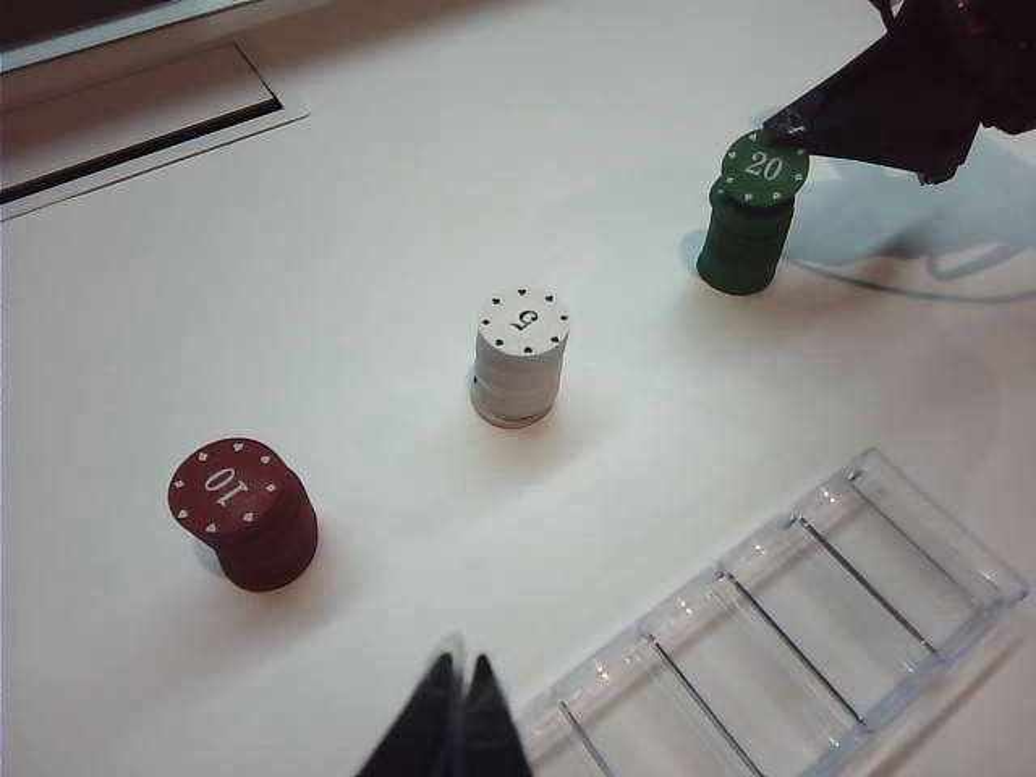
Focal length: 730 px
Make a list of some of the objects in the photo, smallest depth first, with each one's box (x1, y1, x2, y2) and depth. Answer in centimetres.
red poker chip stack: [168, 437, 317, 591]; 25.4 cm
clear plastic tray: [520, 450, 1028, 777]; 27.8 cm
white poker chip stack: [469, 287, 570, 427]; 29.7 cm

